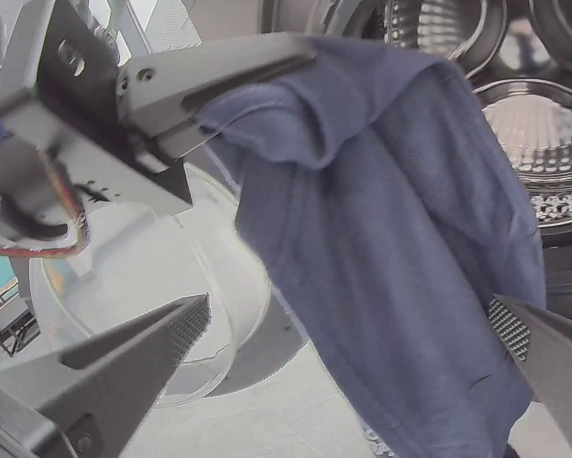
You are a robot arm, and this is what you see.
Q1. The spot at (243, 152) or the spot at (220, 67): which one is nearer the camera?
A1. spot at (220, 67)

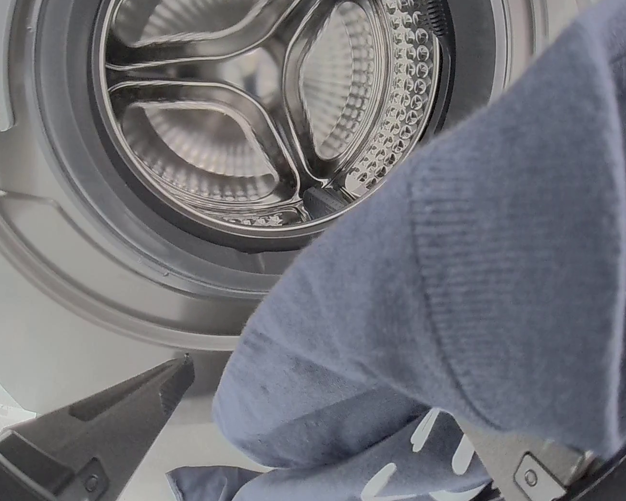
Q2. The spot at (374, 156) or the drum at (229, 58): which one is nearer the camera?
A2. drum at (229, 58)

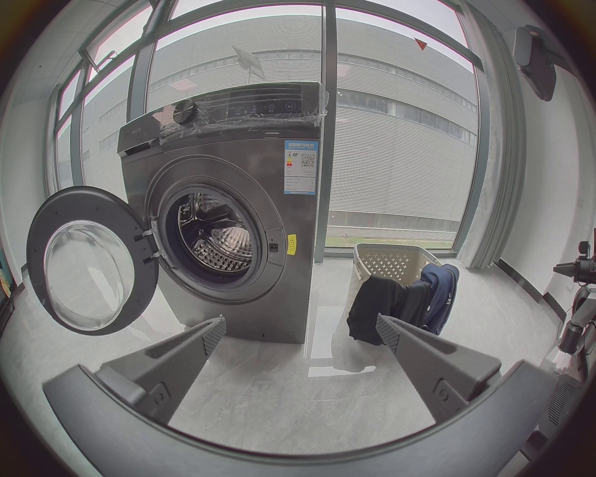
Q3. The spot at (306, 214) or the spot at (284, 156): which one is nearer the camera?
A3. spot at (284, 156)

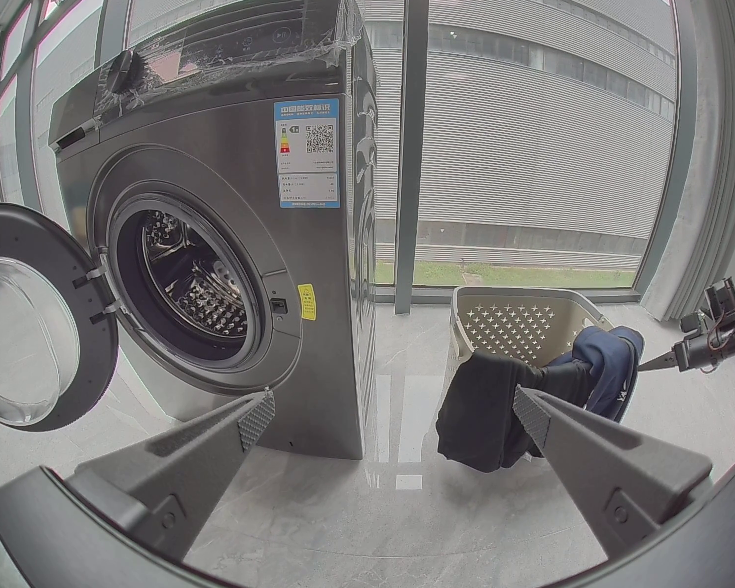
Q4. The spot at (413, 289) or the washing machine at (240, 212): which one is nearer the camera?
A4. washing machine at (240, 212)

